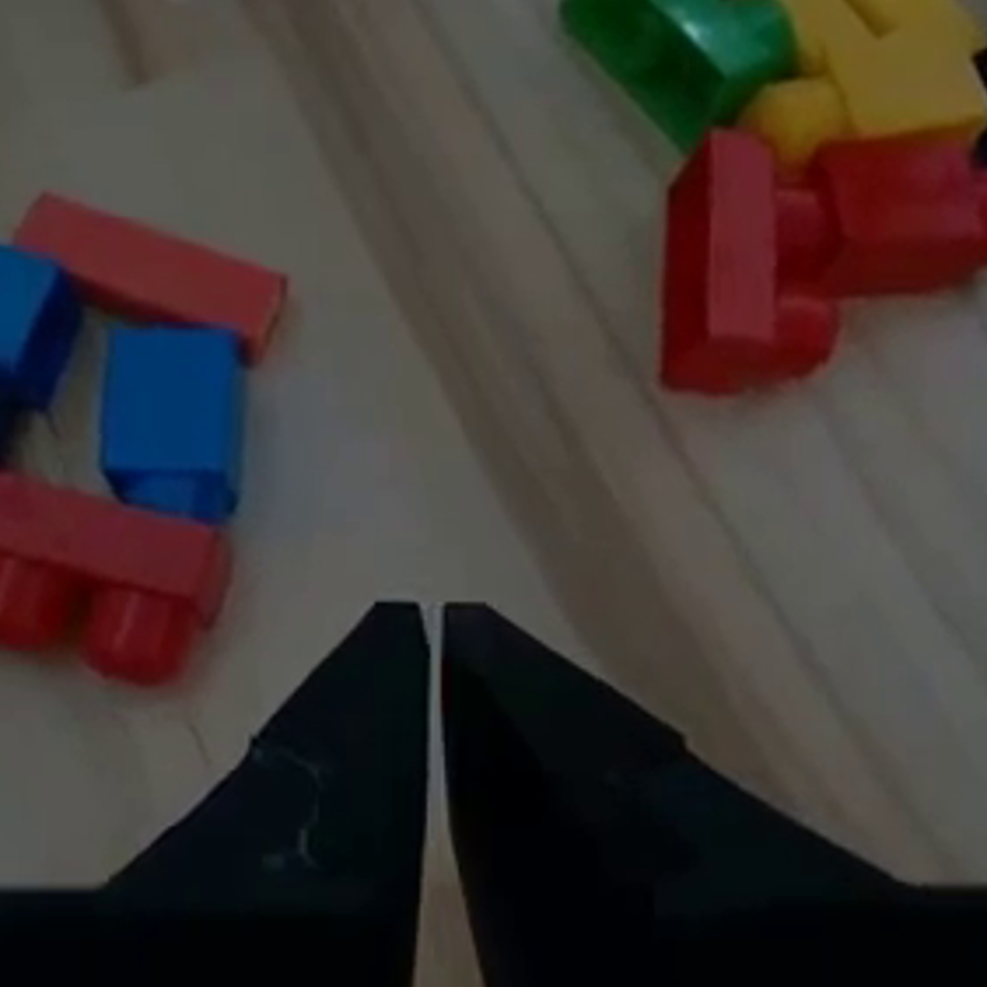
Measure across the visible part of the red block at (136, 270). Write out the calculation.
Physical size ≈ 7.7 cm
Edge pixels: (17, 227), (274, 321)
Apparent size = √((274 - 17)² + (321 - 227)²) = 274 px
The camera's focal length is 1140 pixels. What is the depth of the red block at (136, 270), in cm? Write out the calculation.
Distance from the camera = focal length · physical size / apparent size = 1140 · 7.7 / 274 = 32.0 cm
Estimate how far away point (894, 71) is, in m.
0.312
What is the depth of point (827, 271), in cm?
30.5
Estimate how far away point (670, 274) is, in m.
0.314
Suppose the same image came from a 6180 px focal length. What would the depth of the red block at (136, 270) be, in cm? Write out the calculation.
Distance from the camera = focal length · physical size / apparent size = 6180 · 7.7 / 274 = 173.7 cm
